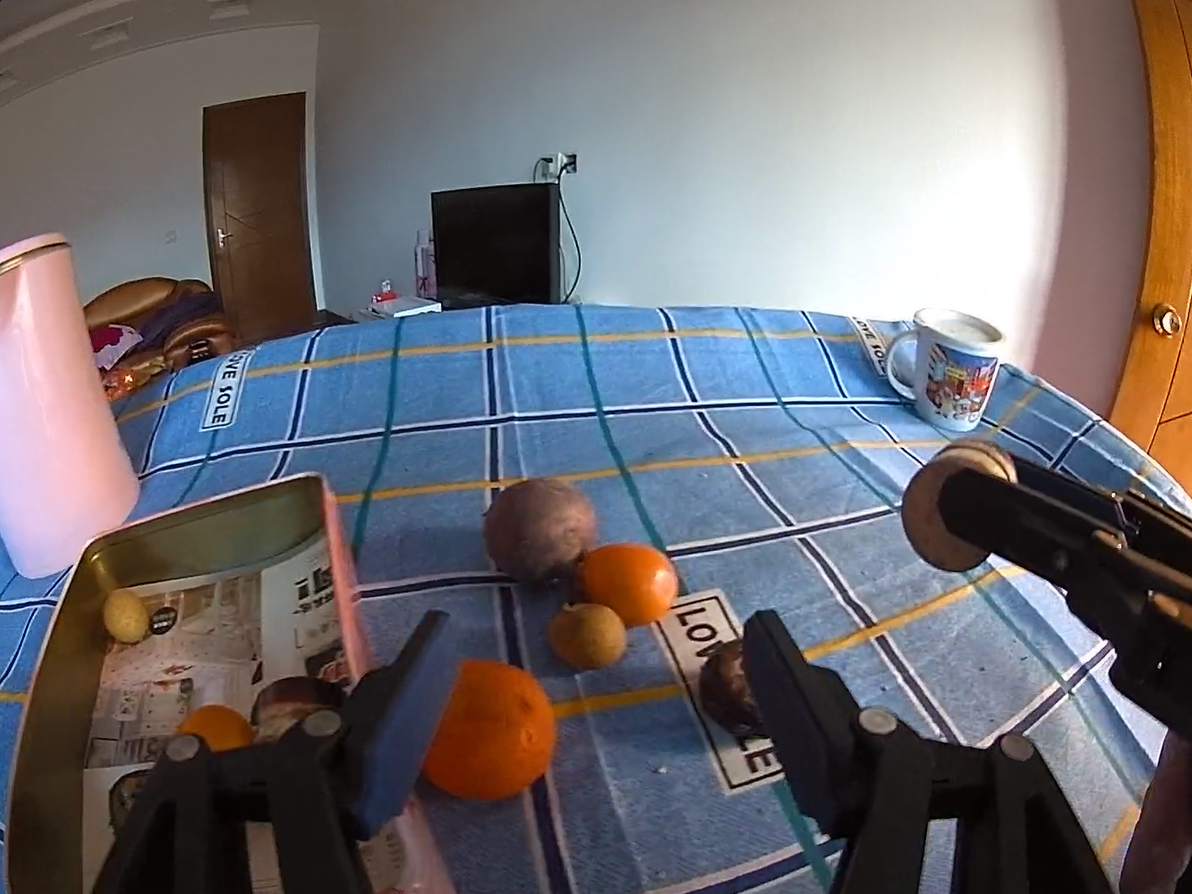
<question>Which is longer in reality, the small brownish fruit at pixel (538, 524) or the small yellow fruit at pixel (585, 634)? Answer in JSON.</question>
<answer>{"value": "small brownish fruit"}</answer>
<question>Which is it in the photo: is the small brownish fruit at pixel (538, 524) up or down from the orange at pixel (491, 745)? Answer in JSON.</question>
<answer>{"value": "up"}</answer>
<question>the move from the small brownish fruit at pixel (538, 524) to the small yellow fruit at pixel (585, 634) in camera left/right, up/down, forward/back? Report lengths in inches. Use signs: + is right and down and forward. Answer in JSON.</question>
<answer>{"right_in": 0.8, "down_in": 1.5, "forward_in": -1.1}</answer>
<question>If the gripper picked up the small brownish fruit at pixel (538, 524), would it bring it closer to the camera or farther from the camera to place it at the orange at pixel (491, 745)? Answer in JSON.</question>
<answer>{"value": "closer"}</answer>
